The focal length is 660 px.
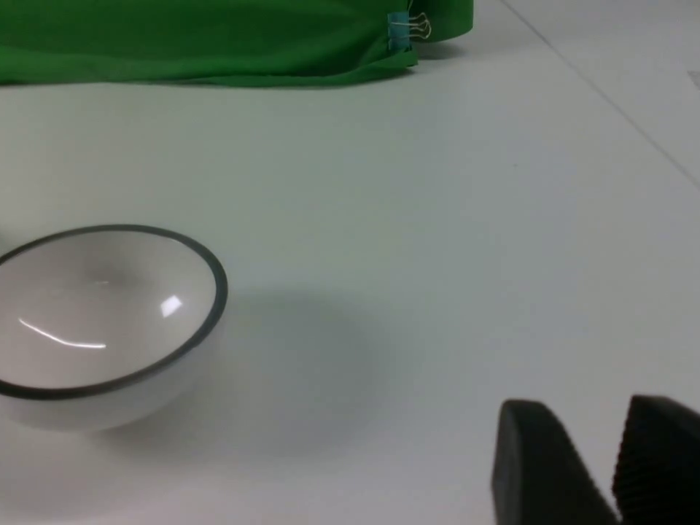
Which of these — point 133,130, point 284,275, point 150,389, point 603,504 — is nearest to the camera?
point 603,504

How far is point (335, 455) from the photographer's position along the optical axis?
0.282 m

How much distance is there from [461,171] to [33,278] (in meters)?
0.306

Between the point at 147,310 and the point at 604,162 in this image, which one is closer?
the point at 147,310

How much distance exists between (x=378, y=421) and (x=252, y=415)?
57 mm

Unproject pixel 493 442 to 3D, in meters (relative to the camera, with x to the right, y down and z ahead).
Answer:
(0.063, 0.080, 0.294)

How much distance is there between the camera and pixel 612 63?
692 millimetres

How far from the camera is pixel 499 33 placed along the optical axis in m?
0.741

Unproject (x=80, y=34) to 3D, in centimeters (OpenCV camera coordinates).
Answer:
(-21.9, -18.6, 53.7)

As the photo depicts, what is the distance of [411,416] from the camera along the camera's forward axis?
11.90 inches

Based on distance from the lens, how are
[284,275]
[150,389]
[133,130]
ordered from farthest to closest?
[133,130], [284,275], [150,389]

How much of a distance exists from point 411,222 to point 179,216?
0.148 meters

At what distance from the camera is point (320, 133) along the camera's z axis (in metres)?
0.520

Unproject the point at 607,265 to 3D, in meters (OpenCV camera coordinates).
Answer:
(0.156, 0.002, 0.408)

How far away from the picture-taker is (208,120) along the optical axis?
1.710ft

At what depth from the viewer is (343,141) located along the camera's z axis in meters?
0.512

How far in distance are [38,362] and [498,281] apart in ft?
0.809

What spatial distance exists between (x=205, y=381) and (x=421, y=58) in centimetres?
46.0

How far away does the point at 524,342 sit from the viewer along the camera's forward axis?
0.348 metres

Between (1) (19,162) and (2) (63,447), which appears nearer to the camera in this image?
(2) (63,447)

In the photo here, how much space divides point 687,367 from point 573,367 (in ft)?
0.198

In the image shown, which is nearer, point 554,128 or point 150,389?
point 150,389

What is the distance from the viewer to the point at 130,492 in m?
0.260
